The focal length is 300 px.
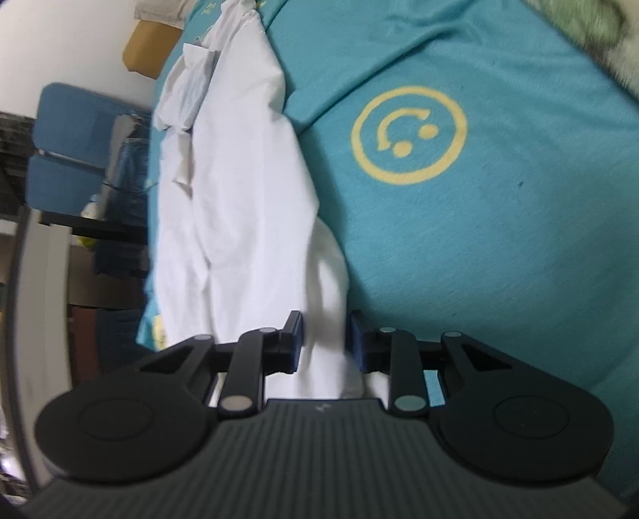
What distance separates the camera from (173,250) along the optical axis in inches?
12.96

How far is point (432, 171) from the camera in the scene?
0.522 feet

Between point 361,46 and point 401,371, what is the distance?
0.241 metres

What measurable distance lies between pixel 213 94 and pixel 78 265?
4.923 ft

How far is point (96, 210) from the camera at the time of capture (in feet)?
3.585

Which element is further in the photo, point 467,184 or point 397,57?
point 397,57

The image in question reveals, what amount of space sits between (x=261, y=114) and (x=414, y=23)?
0.154 metres

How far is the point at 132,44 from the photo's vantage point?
764 millimetres

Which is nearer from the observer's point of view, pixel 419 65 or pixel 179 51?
pixel 419 65

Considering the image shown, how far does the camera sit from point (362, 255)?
17.9cm

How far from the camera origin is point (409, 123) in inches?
6.80

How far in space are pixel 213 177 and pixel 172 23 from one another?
909mm

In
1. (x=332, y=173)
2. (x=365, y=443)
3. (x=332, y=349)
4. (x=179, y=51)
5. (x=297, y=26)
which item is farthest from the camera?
(x=179, y=51)

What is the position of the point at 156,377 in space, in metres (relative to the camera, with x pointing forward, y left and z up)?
(0.061, 0.042, -0.032)

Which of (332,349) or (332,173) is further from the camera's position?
(332,173)

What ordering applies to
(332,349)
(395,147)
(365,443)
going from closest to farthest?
(365,443), (332,349), (395,147)

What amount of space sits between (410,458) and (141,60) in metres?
1.287

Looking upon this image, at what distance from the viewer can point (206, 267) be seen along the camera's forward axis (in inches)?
10.64

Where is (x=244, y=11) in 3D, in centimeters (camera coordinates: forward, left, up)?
(34.9, 12.9, 37.9)

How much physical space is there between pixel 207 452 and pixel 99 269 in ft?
5.205

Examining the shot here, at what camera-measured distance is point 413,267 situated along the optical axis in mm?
159

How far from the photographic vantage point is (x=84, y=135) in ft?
3.232

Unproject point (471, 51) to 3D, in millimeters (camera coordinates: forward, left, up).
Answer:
(157, -102, 139)
